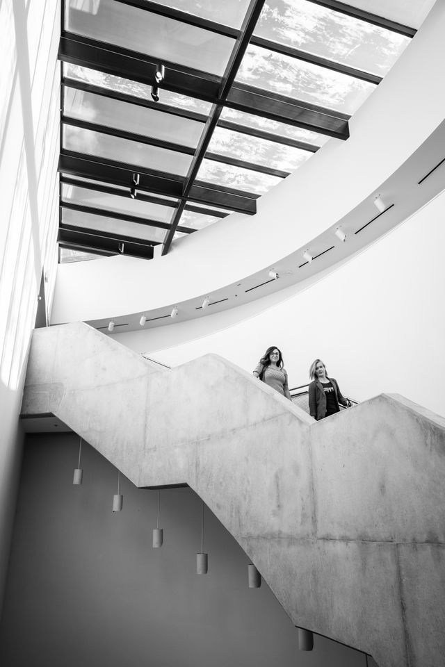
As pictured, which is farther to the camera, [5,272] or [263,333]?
[263,333]

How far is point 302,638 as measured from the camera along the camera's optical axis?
5312mm

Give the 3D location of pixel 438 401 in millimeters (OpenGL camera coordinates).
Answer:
(3114, -988, -7160)

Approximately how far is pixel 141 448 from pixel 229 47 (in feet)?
24.9

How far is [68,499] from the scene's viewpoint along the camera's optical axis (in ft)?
34.6

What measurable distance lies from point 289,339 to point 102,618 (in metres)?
6.97

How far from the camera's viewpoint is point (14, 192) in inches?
245

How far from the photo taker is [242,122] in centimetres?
1147

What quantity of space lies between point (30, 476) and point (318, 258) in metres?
8.53

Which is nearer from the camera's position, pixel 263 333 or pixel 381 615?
pixel 381 615

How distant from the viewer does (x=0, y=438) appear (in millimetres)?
7727

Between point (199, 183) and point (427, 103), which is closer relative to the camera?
point (427, 103)

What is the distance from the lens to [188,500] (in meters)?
10.0

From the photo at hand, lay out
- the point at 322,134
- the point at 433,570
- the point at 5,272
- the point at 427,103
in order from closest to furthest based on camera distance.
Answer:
the point at 433,570 → the point at 5,272 → the point at 427,103 → the point at 322,134

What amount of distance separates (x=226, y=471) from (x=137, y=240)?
1127cm

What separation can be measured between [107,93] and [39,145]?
135 inches

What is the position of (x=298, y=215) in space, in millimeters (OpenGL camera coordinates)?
(1917, 2985, -12500)

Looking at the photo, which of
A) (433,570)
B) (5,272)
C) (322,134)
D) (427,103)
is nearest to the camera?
(433,570)

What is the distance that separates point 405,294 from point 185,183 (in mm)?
7208

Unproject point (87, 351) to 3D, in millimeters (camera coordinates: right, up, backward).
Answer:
(-2515, -344, -9281)

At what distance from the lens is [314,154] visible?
12391 millimetres

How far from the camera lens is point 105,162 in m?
12.8

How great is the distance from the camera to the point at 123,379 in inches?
337
